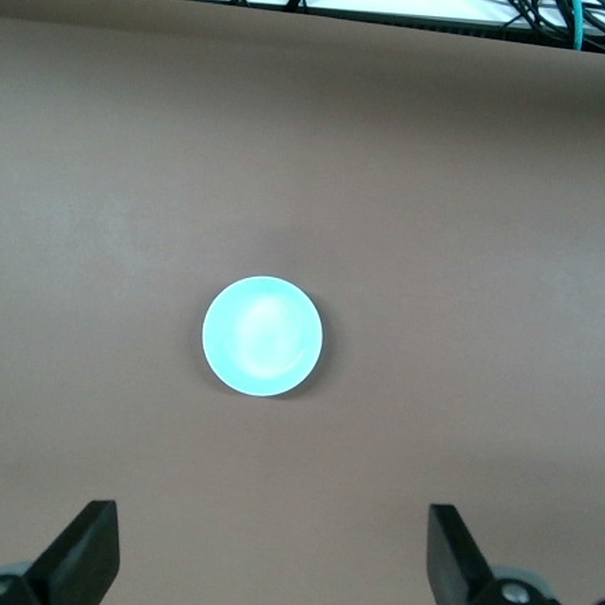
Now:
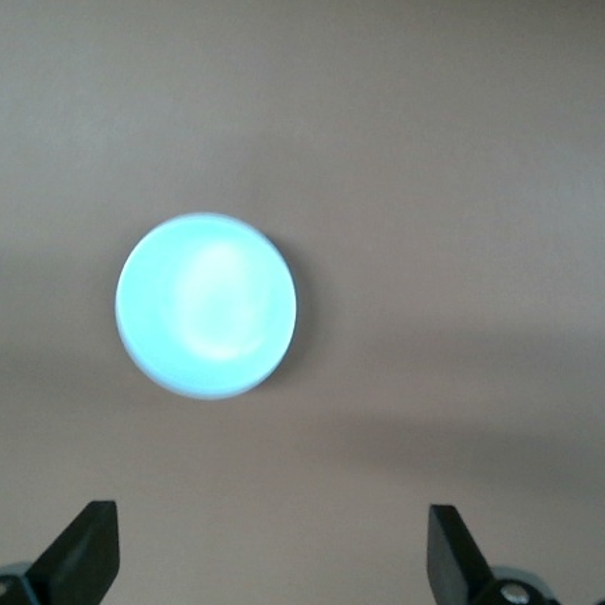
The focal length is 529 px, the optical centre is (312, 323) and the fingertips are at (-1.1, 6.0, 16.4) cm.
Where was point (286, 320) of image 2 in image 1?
[315, 347]
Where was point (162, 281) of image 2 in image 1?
[230, 321]
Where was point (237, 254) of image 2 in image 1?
[283, 303]
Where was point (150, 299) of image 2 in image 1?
[222, 332]
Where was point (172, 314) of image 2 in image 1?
[235, 343]
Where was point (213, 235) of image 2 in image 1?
[267, 290]
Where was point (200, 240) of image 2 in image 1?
[258, 293]
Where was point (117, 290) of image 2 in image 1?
[203, 326]
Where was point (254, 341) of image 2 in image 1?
[291, 361]
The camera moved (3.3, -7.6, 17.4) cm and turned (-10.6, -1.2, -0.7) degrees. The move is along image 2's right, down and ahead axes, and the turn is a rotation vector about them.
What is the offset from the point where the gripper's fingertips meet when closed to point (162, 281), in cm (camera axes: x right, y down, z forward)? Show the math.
In image 1: (230, 321)
Lens distortion: small
Corrected for the turn = (230, 321) rotated by (10.6, 1.2, 0.7) degrees = (241, 221)
Disparity in x = 241 - 162 = 79 px
Pixels from centre = 241 - 312 = -71 px
Depth = (focal length * move right - pixels from centre * move ahead) / disparity = (529 * 3.3 - (-71) * 17.4) / 79 = (1745.7 - (-1235.4)) / 79 = 2981.1 / 79 = 37.7 cm
Right of the camera = (x - centre x) * depth / focal length = (162 - 312) * 37.7 / 529 = -10.7 cm
Down from the camera = (y - centre y) * depth / focal length = (281 - 323) * 37.7 / 529 = -3.0 cm
From the fingertips = (right, down, depth) - fingertips = (-10.7, -3.0, 37.7) - (-1.1, 6.0, 16.4) = (-9.6, -9.0, 21.3) cm
Between the fingers? no
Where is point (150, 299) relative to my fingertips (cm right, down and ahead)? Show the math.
In image 1: (222, 332)
Lens distortion: small
Corrected for the turn = (222, 332) rotated by (10.6, 1.2, 0.7) degrees = (233, 232)
Disparity in x = 233 - 150 = 83 px
Pixels from centre = 233 - 312 = -79 px
Depth = (focal length * move right - pixels from centre * move ahead) / disparity = (529 * 3.3 - (-79) * 17.4) / 83 = (1745.7 - (-1374.6)) / 83 = 3120.3 / 83 = 37.6 cm
Right of the camera = (x - centre x) * depth / focal length = (150 - 312) * 37.6 / 529 = -11.5 cm
Down from the camera = (y - centre y) * depth / focal length = (299 - 323) * 37.6 / 529 = -1.7 cm
From the fingertips = (right, down, depth) - fingertips = (-11.5, -1.7, 37.6) - (-1.1, 6.0, 16.4) = (-10.4, -7.7, 21.2) cm
Between the fingers? no
